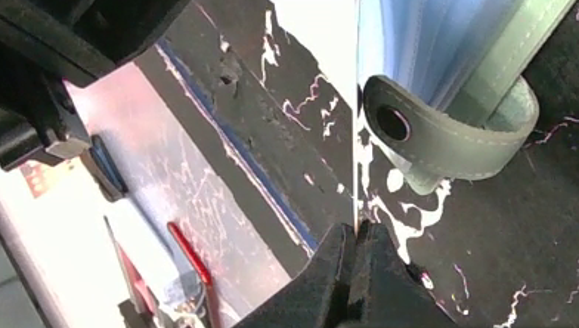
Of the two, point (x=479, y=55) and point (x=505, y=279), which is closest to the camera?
Point (x=479, y=55).
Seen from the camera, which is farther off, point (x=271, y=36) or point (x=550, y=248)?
Point (x=271, y=36), by depth.
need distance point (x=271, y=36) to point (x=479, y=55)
My estimate is 124 millimeters.
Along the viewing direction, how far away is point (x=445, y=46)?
Its depth is about 150 millimeters.
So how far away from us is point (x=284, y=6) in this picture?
Estimated at 228 millimeters.
